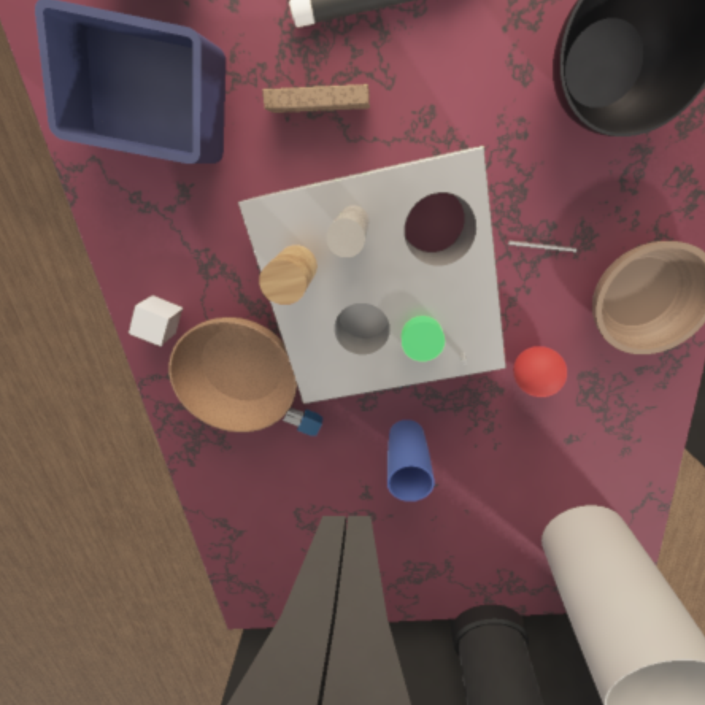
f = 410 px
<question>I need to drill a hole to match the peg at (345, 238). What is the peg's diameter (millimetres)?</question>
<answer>approx. 20 mm</answer>
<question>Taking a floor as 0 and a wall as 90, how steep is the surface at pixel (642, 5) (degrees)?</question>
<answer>approx. 53 deg</answer>
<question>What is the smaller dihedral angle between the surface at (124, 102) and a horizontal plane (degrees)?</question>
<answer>approx. 0 deg</answer>
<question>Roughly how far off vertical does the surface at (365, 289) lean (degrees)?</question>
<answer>approx. 90 deg</answer>
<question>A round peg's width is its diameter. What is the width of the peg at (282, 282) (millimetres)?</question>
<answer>approx. 28 mm</answer>
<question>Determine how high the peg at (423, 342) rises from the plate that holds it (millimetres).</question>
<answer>approx. 12 mm</answer>
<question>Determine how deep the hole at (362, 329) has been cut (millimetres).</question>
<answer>approx. 32 mm</answer>
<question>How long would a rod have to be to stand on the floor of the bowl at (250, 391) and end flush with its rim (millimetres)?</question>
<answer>approx. 25 mm</answer>
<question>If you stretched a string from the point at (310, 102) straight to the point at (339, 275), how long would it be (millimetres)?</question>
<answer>approx. 113 mm</answer>
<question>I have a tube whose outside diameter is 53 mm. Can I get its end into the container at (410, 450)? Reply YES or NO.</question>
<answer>NO</answer>
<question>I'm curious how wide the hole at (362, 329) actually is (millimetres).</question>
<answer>approx. 42 mm</answer>
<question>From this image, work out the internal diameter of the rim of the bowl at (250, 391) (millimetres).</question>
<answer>approx. 103 mm</answer>
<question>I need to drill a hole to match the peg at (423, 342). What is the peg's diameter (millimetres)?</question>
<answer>approx. 31 mm</answer>
